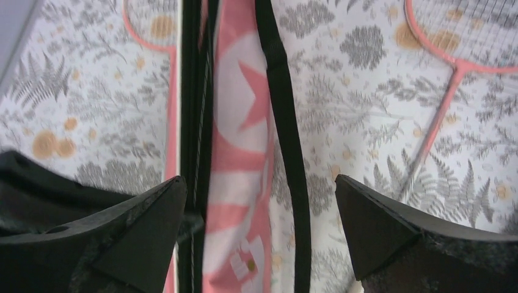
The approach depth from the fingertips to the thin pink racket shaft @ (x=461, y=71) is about 0.19 m.
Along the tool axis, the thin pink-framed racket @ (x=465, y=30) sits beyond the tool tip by 0.24 m.
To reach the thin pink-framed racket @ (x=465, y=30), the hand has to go right.
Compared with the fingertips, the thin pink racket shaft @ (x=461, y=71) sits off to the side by 0.24 m to the right.
